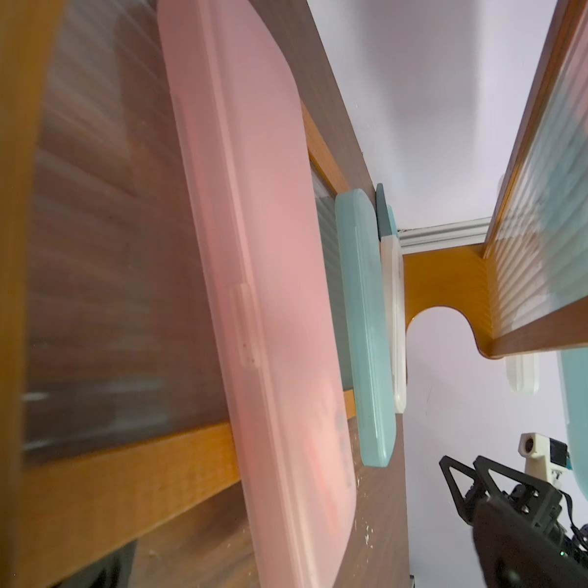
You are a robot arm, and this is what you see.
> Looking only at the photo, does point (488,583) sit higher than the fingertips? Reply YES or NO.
NO
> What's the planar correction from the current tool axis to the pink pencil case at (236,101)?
left: 2.7cm and up: 9.9cm
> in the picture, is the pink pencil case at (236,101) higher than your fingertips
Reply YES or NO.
YES
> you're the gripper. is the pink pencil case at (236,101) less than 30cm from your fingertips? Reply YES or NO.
YES
